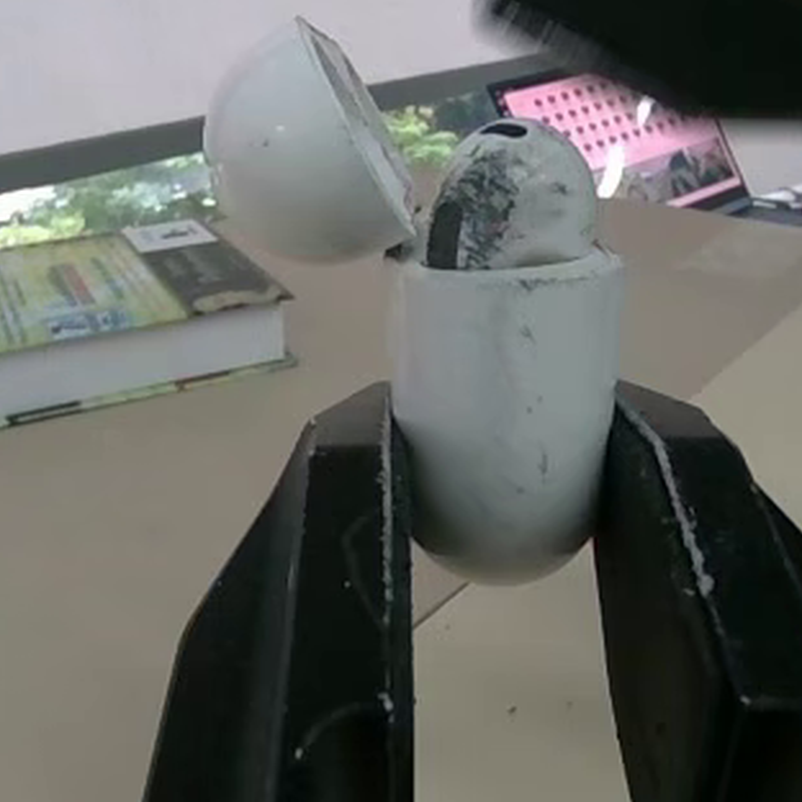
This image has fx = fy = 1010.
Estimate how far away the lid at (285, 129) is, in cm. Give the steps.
True span ≈ 1.9 cm
Opposite edges: (248, 55), (349, 257)
Apparent span = √((349 - 248)² + (257 - 55)²) = 226 px
Distance = focal length × true span / apparent span = 1010 × 1.9 / 226 = 8.5 cm
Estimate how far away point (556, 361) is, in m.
0.078
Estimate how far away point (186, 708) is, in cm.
6.2
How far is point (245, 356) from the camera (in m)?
0.390
